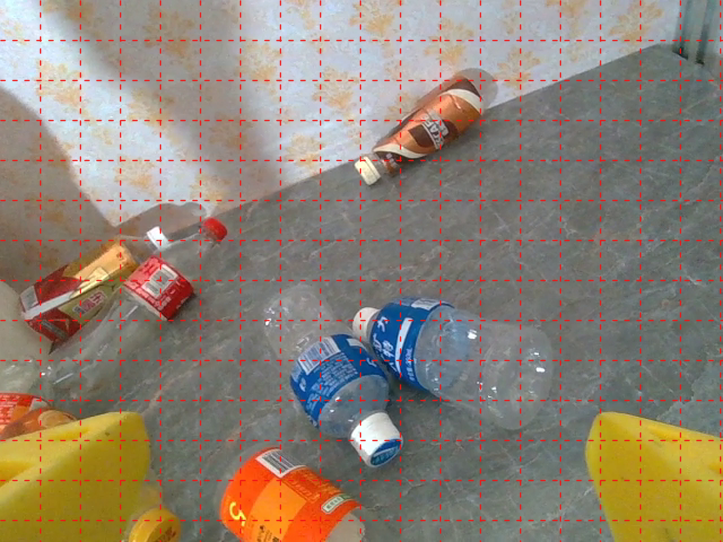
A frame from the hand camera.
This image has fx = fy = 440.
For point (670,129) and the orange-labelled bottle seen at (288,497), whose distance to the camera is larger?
point (670,129)
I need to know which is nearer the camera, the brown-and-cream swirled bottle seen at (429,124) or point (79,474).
point (79,474)
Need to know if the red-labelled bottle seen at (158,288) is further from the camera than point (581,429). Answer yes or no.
Yes.
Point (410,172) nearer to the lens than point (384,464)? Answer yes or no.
No.
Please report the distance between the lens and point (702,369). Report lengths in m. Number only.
0.289
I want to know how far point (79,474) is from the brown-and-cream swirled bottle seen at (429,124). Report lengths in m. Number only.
0.492
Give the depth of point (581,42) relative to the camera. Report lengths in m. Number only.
0.528
